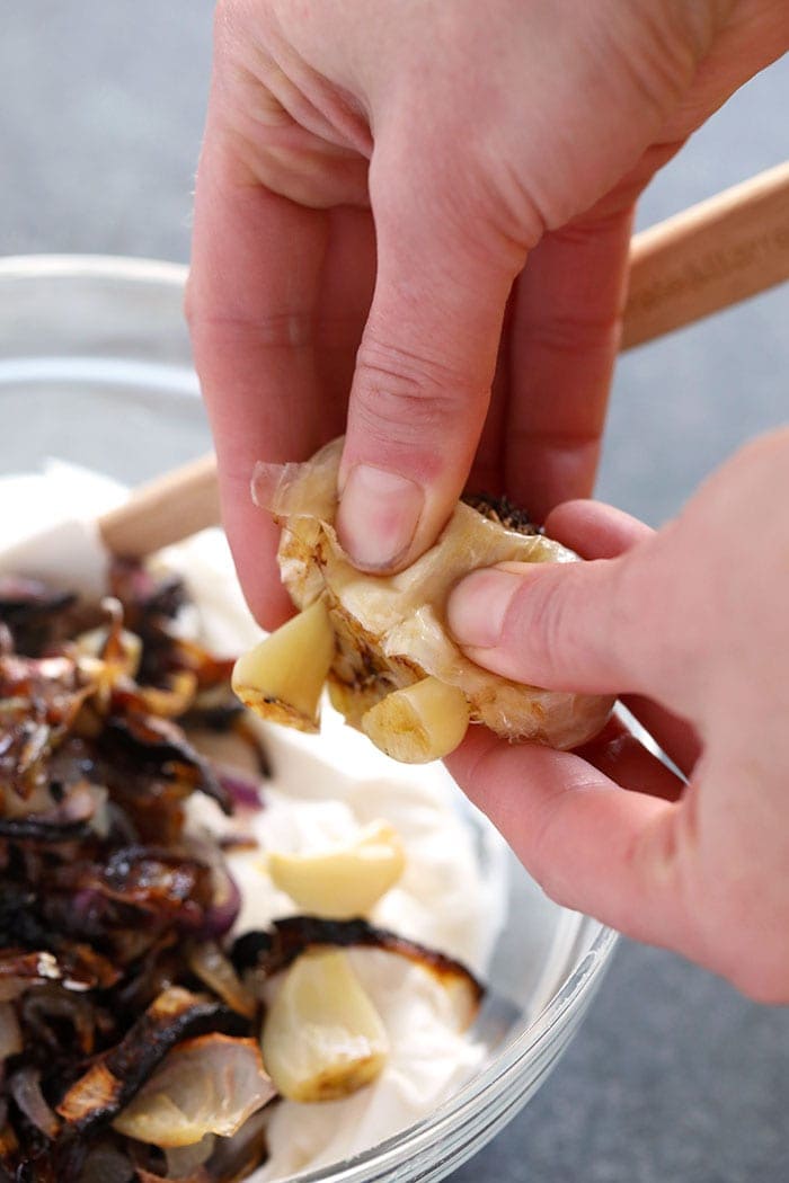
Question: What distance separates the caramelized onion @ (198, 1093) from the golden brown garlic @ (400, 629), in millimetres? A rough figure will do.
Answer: 81 mm

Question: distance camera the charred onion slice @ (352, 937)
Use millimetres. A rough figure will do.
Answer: 327 mm

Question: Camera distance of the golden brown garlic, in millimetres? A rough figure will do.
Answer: 274 mm

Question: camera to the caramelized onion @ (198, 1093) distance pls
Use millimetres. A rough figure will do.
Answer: 300 mm

